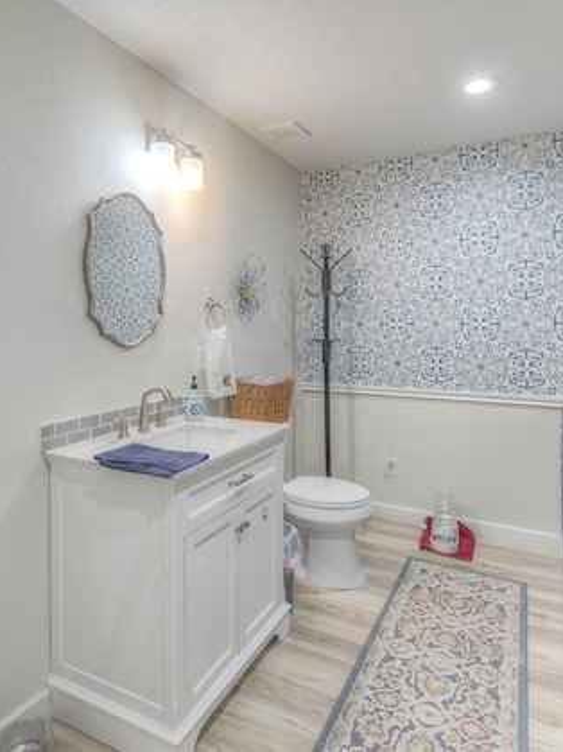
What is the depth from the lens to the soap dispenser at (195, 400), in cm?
211.7
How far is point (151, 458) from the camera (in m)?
1.425
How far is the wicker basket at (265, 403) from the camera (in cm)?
248.4
